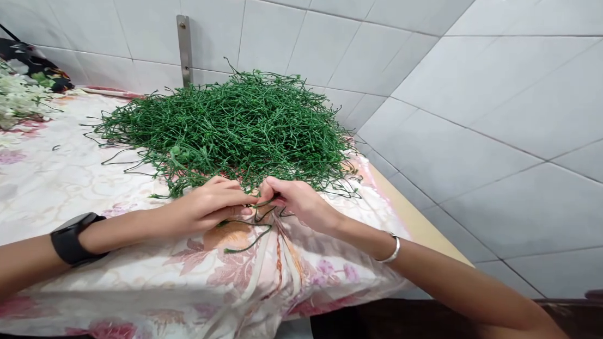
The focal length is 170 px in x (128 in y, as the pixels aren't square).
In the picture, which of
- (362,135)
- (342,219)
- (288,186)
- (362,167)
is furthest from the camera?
(362,135)

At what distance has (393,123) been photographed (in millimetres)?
685

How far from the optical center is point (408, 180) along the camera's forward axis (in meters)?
0.637

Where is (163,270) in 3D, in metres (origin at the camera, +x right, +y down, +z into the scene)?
(-0.138, 0.137, 0.146)

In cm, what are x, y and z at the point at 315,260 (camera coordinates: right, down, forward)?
(1.3, 14.2, 22.0)

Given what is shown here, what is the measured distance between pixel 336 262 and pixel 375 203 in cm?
15.7

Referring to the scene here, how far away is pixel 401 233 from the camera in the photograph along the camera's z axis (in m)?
0.317

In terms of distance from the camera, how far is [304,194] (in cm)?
18.0

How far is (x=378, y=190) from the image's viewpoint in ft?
1.258

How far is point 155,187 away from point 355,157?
1.380ft

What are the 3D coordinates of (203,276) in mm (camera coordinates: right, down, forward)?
(-100, 147, 160)

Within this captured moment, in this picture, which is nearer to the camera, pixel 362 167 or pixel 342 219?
pixel 342 219

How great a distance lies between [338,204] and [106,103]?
0.639 m

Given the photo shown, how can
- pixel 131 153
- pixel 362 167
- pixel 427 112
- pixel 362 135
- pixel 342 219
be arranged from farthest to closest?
pixel 362 135 > pixel 427 112 > pixel 362 167 > pixel 131 153 > pixel 342 219

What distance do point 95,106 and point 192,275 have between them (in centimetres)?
55.7

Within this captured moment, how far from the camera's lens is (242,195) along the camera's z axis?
0.584 feet

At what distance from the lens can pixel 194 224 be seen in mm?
144

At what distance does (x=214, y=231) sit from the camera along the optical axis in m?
0.196

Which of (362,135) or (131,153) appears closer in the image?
(131,153)

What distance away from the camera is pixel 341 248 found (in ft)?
0.817

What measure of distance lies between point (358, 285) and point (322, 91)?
0.649 metres

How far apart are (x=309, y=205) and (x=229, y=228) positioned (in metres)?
0.114

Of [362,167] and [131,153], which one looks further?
[362,167]
